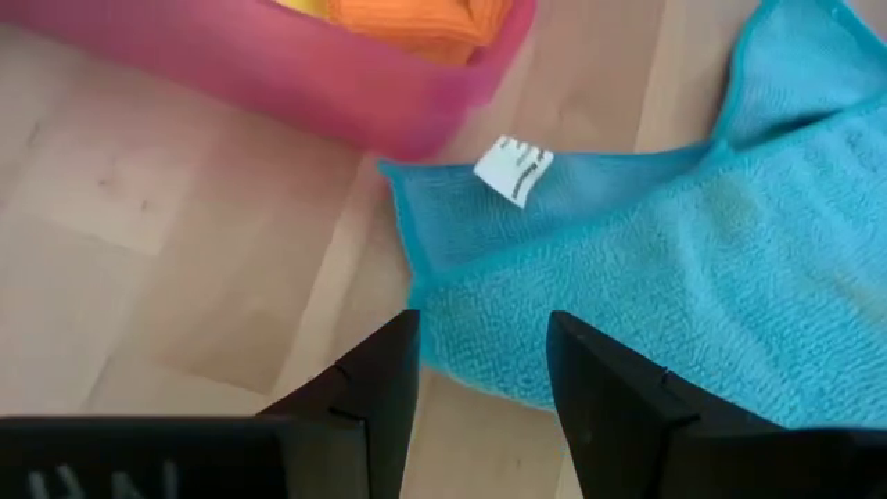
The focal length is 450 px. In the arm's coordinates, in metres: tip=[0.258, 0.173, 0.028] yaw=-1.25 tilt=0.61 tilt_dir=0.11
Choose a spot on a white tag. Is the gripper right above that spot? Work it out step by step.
White tag: pixel (513, 169)
Going straight down, the gripper lands at: (472, 337)
Gap right in the image ≈ 0.017 m
Gap up in the image ≈ 0.058 m
Image right, in the arm's axes = (cos(yaw), sin(yaw)) = (cos(-1.25), sin(-1.25)) = (0.315, -0.949)
Image up, in the arm's axes = (-sin(yaw), cos(yaw)) = (0.949, 0.315)
Move = gap right * image right + gap up * image up = 0.017 * (0.315, -0.949) + 0.058 * (0.949, 0.315) = (0.060, 0.002) m
Goal = tip + move = (0.258, 0.173) + (0.060, 0.002) = (0.318, 0.175) m
Distance to move = sqrt(0.060^2 + 0.002^2) = 0.060 m
Lined up (within 0.02 m)? 0.060 >= 0.02, so no
